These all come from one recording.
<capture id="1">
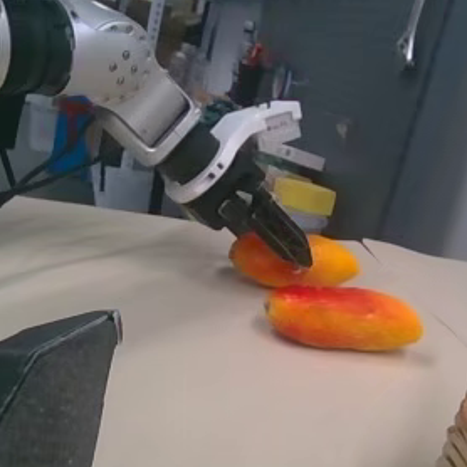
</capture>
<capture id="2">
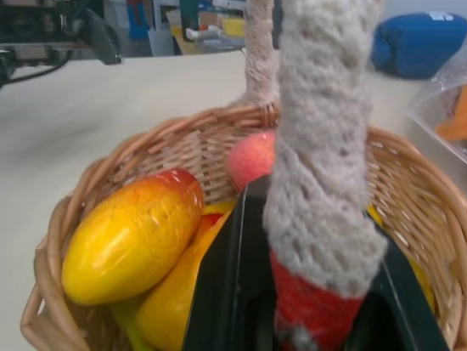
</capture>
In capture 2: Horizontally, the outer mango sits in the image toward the left.
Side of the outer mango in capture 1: right.
